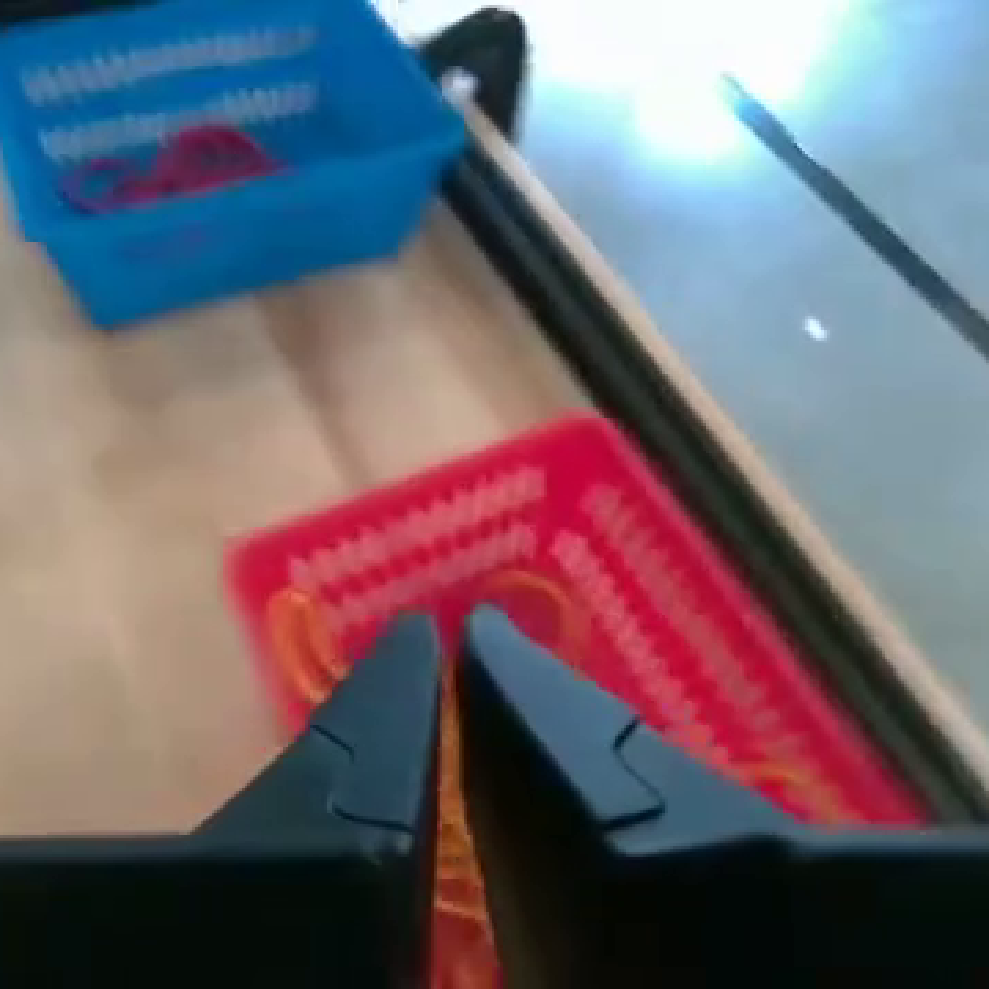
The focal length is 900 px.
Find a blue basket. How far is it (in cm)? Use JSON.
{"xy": [295, 70], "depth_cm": 37.5}
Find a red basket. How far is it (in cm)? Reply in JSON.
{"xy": [539, 526], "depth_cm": 26.8}
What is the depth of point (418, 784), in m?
0.064
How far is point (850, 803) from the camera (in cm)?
20.4
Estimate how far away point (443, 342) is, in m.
0.334
